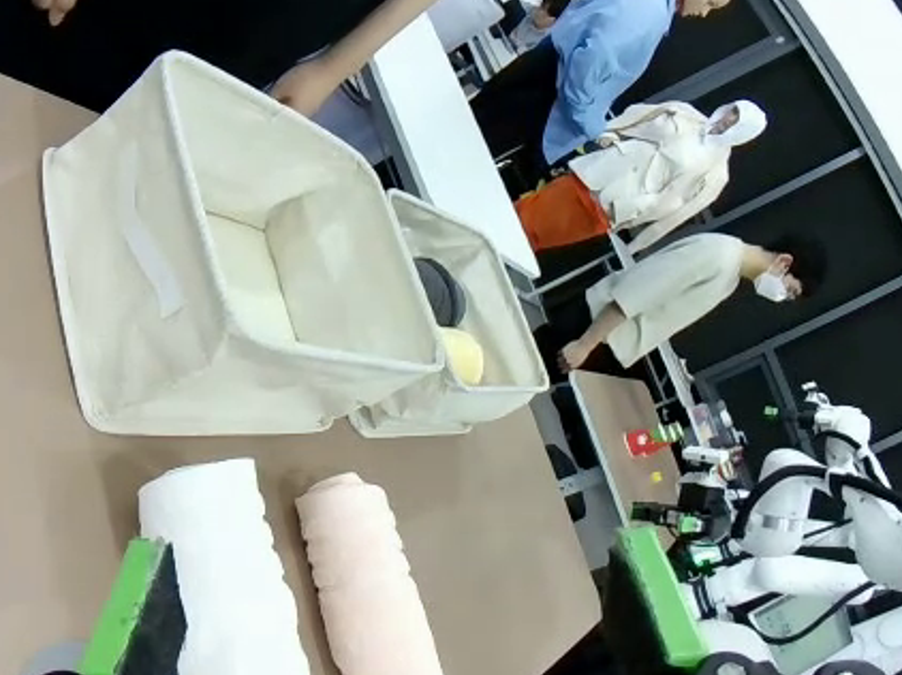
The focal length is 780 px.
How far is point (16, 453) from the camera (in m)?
0.407
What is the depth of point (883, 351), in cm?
332.5
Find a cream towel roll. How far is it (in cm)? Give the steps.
Location: (381, 646)
Endpoints: (325, 626), (419, 597)
Apparent size = √((419 − 325)² + (626 − 597)²) = 98 px
Real size ≈ 7.4 cm
Distance = focal length × real size ÷ apparent size = 780 × 7.4 ÷ 98 = 58.9 cm
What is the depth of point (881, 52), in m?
3.131
